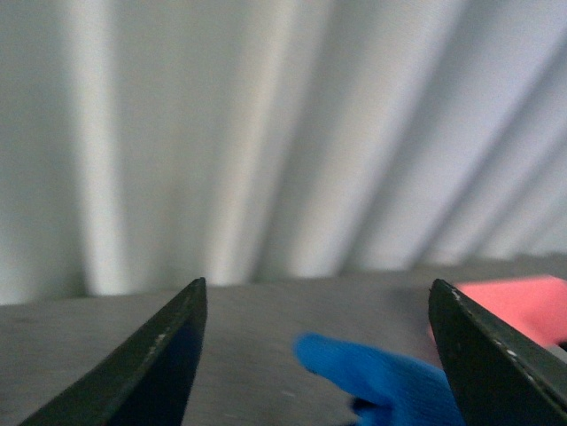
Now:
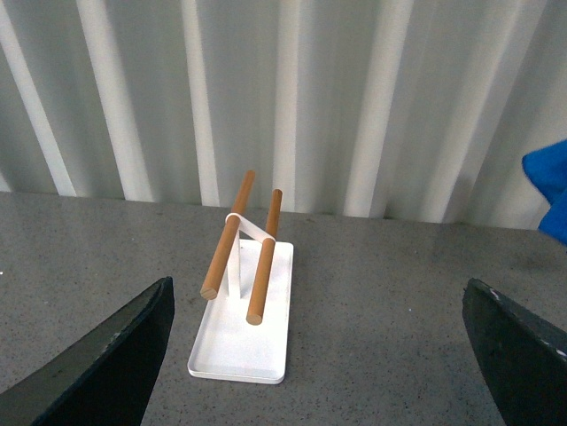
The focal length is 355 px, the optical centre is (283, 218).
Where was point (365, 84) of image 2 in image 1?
[228, 159]
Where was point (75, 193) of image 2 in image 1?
out of view
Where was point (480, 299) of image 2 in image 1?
on the gripper
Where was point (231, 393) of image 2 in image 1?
out of view
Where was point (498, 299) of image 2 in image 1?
on the gripper
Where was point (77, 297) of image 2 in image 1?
out of view
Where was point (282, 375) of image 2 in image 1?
out of view
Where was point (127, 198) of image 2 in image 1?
out of view
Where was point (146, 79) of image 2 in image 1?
out of view
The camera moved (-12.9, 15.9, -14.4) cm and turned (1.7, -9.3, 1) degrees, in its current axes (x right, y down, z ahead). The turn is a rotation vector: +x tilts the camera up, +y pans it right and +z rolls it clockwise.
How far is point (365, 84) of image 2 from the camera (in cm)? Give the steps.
Match in image 1: (228, 159)
Lens distortion: small
With the camera's turn undone = (228, 159) rotated by (-1.7, 9.3, -1) degrees = (285, 171)
Parallax in y = 171 - 84 = 87 px
Pixels from centre = 171 - 218 = -47 px
Depth = (focal length * move down - pixels from centre * move ahead) / parallax = (355 * 15.9 - (-47) * (-14.4)) / 87 = (5644.5 - 676.8) / 87 = 4967.7 / 87 = 57.1 cm
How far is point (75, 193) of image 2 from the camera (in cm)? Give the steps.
Match in image 1: out of view, so can't triangulate
Estimated depth ≈ 69.9 cm
